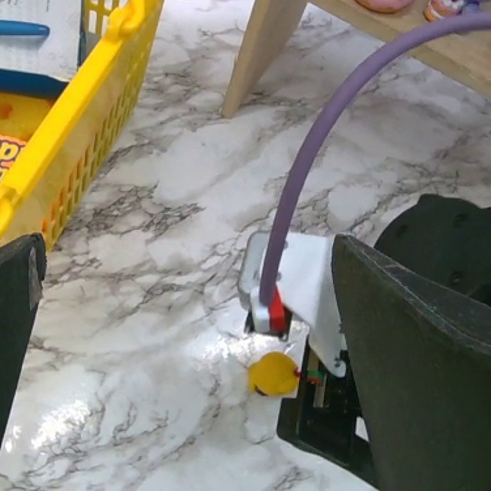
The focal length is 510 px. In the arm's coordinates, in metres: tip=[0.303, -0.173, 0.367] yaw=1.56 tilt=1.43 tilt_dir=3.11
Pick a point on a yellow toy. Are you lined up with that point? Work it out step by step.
Yellow toy: pixel (273, 376)
Going straight down, the gripper lands at: (131, 414)
Error right in the picture ≈ 0.118 m
Error up in the picture ≈ 0.028 m
Picture right, in the arm's axes = (cos(yaw), sin(yaw)) = (cos(1.56), sin(1.56)) = (0.011, 1.000)
Picture up, in the arm's axes = (-sin(yaw), cos(yaw)) = (-1.000, 0.011)
Move = error right * picture right + error up * picture up = 0.118 * (0.011, 1.000) + 0.028 * (-1.000, 0.011) = (-0.027, 0.118) m
Goal = tip + move = (0.303, -0.173) + (-0.027, 0.118) = (0.276, -0.055) m
Distance to move = sqrt((-0.027)^2 + 0.118^2) = 0.121 m
Lined up (within 0.02 m)? 0.121 >= 0.02, so no
